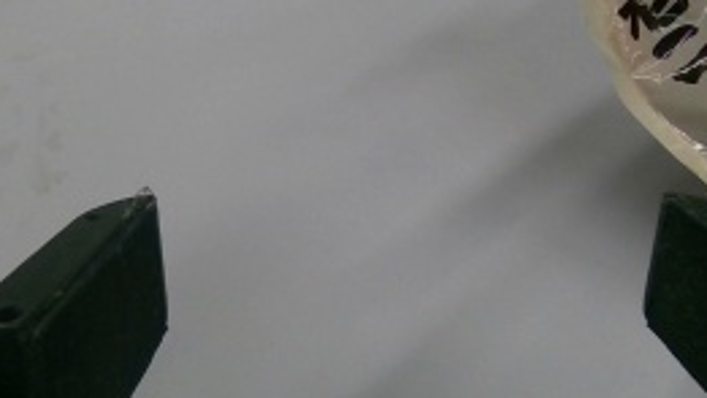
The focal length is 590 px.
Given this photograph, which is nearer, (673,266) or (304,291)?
(673,266)

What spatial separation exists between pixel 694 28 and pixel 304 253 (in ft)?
0.419

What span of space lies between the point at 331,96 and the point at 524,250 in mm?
100

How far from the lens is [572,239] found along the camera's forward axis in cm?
18.3

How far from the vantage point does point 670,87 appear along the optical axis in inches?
6.18

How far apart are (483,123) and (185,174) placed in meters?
0.112

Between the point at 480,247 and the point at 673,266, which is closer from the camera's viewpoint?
the point at 673,266

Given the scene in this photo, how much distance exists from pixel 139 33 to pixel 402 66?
0.130 metres

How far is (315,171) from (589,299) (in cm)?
9.9

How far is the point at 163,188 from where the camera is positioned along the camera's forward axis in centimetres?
21.3

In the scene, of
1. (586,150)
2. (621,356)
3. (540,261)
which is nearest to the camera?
(621,356)

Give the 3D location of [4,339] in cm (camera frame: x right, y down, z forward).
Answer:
(-3.7, 1.5, 6.1)

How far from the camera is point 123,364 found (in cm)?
8.3

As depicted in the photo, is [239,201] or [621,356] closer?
[621,356]

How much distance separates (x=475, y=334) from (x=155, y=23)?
0.216 m

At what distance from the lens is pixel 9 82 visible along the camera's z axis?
0.264 metres

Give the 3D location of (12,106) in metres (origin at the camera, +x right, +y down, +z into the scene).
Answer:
(-0.149, -0.040, 0.252)

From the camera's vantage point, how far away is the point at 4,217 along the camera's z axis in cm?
21.1

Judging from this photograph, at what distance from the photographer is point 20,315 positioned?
64 millimetres

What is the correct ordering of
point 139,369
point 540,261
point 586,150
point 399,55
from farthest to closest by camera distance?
1. point 399,55
2. point 586,150
3. point 540,261
4. point 139,369

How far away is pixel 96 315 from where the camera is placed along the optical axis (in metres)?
0.075

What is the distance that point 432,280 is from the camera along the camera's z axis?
0.179 meters

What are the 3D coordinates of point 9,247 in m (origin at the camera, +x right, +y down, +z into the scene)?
(-0.120, 0.017, 0.202)
